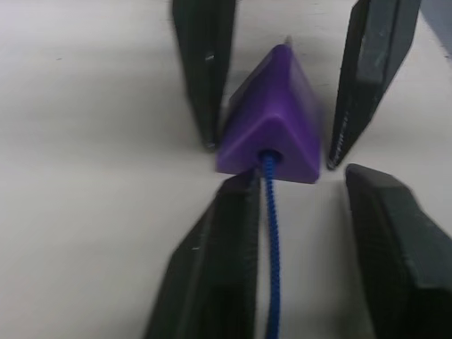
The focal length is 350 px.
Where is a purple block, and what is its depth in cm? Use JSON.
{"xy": [275, 108], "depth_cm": 9.3}
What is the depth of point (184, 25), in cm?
9.7
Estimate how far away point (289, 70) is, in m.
0.107
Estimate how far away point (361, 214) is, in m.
0.081
